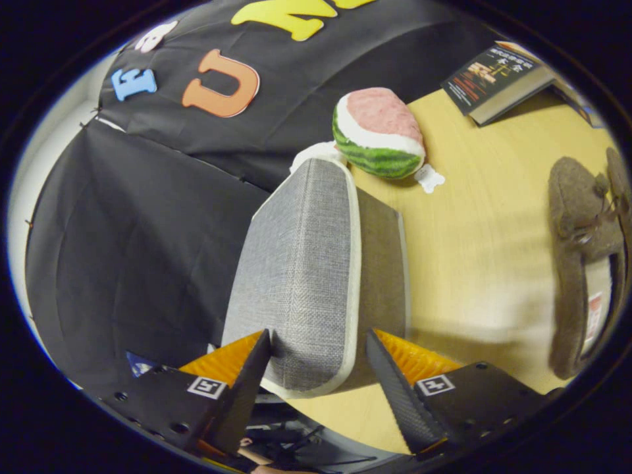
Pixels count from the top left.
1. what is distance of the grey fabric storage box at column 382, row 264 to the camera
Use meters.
0.228 meters.
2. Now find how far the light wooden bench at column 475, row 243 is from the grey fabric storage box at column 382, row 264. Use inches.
4.8 inches.
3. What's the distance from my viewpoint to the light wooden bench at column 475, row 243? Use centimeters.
20.1 centimeters.
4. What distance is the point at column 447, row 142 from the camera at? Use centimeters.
28.6 centimeters.
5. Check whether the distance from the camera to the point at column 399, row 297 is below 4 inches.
No.
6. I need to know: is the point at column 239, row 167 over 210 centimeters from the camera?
No.
